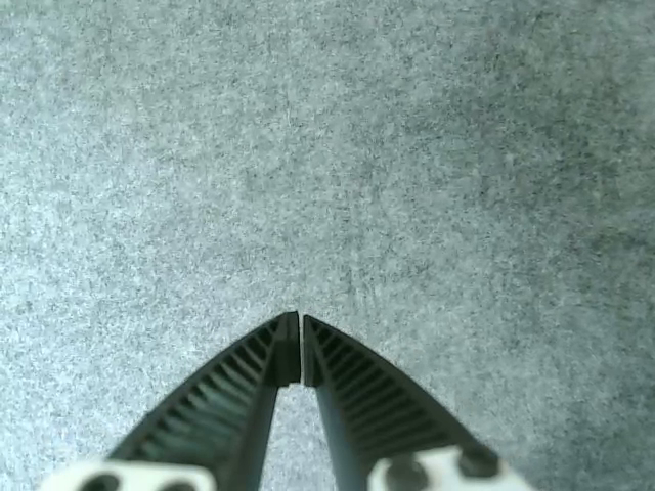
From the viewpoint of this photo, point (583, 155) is 9.6 inches away.
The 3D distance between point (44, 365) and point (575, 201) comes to 13.7 inches.
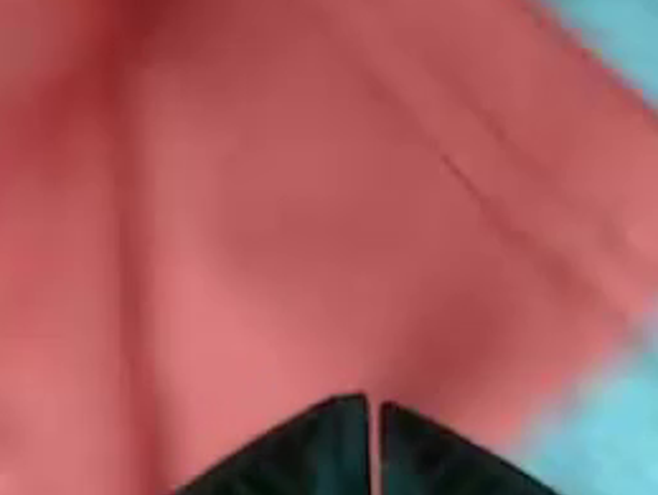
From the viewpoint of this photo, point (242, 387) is 6.8 inches away.
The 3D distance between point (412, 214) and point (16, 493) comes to 2.9 inches.
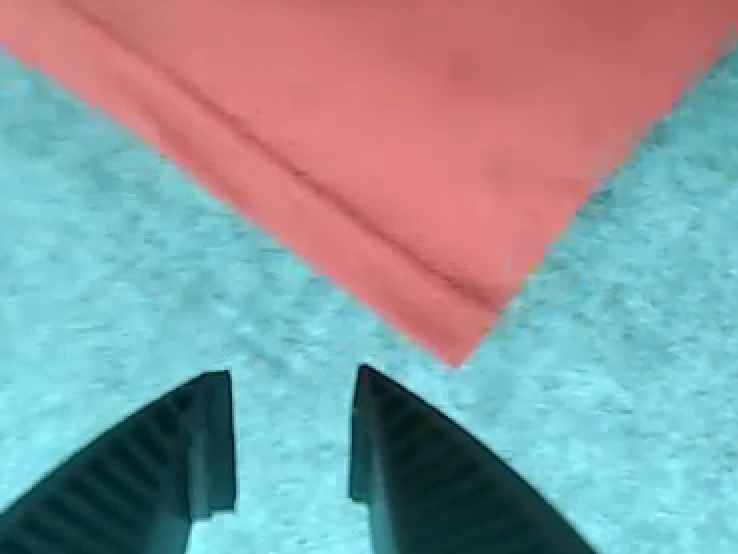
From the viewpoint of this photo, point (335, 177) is 8.6 inches away.
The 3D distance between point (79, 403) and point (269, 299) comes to 2.7 inches.
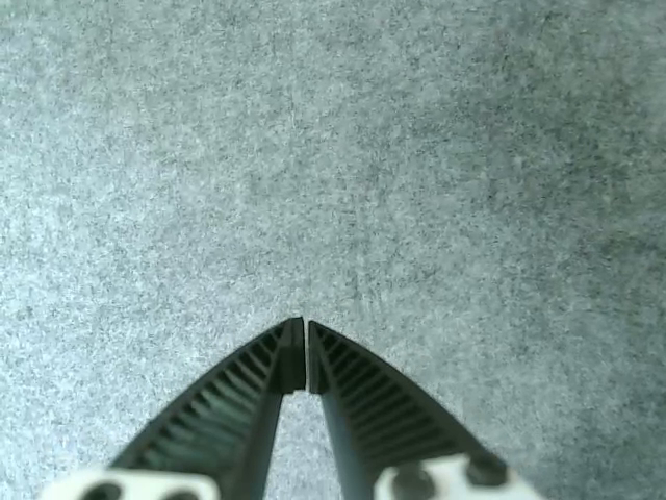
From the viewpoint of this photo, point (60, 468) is 12.5 inches away.
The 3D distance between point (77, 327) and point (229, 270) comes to 4.5 inches.
